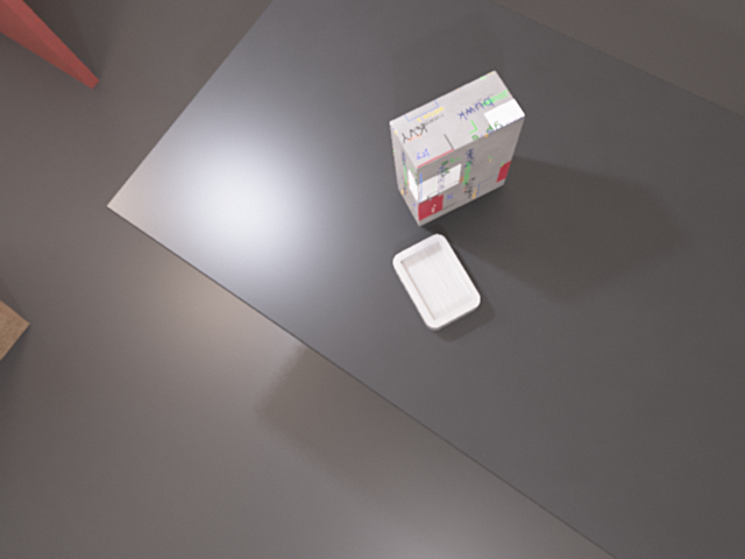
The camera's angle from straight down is 16°.
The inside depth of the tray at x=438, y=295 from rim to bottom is 0.5 inches.
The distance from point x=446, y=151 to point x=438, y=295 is 7.8 inches.
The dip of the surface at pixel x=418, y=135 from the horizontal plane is 0°.
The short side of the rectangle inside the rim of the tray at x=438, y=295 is 2.2 inches.
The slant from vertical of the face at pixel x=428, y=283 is 90°.
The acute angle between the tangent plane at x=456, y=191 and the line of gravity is 0°.
